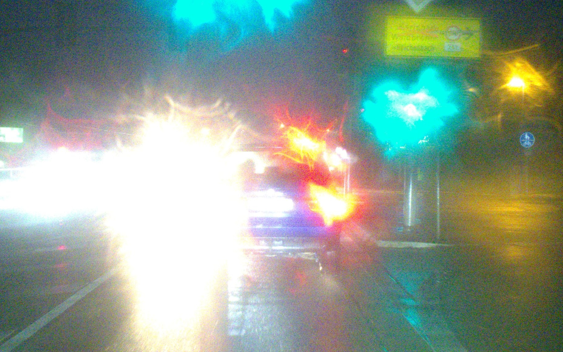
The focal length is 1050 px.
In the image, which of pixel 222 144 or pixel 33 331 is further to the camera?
pixel 222 144

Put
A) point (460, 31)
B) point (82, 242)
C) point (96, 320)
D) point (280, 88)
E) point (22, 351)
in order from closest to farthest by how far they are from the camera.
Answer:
point (22, 351)
point (96, 320)
point (280, 88)
point (82, 242)
point (460, 31)

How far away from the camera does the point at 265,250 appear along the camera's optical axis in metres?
12.5

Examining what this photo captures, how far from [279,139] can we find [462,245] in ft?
23.0

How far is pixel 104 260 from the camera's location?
15.5m

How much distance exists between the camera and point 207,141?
12480mm

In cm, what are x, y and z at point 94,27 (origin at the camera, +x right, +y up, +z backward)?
(-602, 475, -3402)

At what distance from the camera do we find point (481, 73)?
2276 centimetres

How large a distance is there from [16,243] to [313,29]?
327 inches

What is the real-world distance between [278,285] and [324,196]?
1.18m

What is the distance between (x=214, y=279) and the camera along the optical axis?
41.3 feet

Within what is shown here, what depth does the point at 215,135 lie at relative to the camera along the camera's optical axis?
12546mm

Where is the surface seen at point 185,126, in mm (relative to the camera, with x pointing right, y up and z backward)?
(-1136, 582, -12441)

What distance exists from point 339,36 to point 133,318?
1388 cm

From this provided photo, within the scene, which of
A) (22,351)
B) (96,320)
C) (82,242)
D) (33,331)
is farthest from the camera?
(82,242)

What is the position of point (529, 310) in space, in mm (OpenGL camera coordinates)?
(2532, -1366, -10732)

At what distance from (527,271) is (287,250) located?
3901 millimetres

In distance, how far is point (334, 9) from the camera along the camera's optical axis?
2289cm

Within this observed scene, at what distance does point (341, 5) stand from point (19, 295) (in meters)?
13.1

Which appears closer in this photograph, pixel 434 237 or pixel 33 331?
pixel 33 331

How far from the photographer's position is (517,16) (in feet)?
73.8

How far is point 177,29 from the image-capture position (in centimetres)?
3416

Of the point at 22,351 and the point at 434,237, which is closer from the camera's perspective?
the point at 22,351
